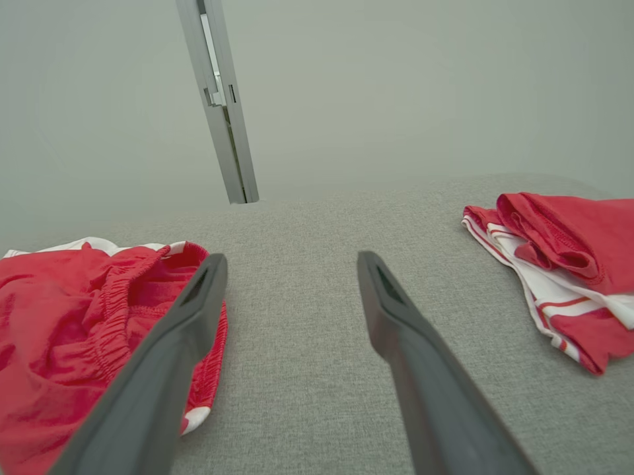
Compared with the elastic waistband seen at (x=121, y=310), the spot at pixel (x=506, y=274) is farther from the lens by 3 in.
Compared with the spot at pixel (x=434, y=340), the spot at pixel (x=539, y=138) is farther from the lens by 26 in.
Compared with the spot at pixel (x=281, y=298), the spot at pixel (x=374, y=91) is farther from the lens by 16 in.
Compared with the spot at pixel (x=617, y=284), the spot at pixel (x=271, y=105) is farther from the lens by 17 in.
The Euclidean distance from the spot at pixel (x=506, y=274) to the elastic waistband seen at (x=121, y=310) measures 12 in.
